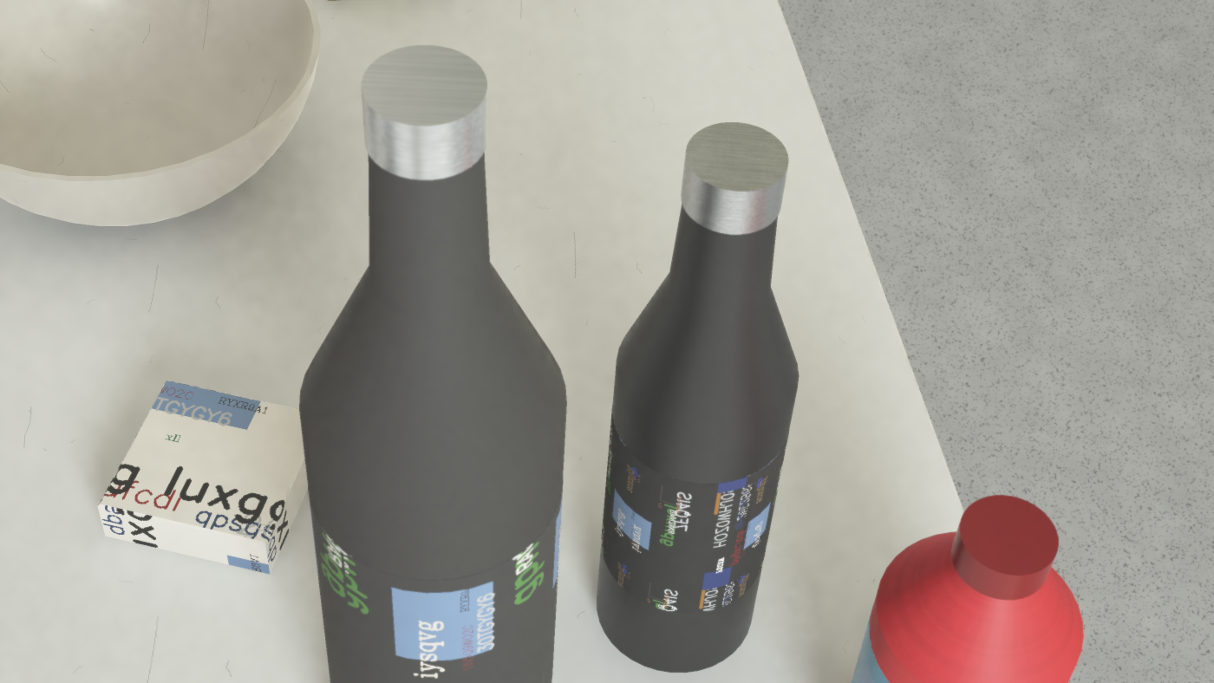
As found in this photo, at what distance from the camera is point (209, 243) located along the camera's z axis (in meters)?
0.81

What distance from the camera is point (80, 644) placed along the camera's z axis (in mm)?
673

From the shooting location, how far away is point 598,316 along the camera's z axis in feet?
2.62

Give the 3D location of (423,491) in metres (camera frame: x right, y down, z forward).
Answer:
(-0.050, 0.040, 0.491)

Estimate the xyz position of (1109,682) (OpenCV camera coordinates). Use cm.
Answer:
(49.2, 33.4, 178.3)

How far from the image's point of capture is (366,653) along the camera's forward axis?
559 mm

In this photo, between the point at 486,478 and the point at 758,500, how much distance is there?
5.71 inches

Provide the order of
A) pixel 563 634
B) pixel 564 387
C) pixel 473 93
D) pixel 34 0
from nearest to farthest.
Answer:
1. pixel 473 93
2. pixel 564 387
3. pixel 563 634
4. pixel 34 0

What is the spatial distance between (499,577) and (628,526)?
0.10 metres

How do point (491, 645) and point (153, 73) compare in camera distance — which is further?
point (153, 73)

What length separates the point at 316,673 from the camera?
0.67 m

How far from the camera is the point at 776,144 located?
0.53 metres

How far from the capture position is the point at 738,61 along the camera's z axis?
921mm

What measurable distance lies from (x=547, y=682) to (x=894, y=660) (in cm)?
11.8

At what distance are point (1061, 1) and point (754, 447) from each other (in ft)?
6.84

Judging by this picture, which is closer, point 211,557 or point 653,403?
point 653,403

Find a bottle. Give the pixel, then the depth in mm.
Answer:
[975, 605], 554 mm

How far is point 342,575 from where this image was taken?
1.759ft
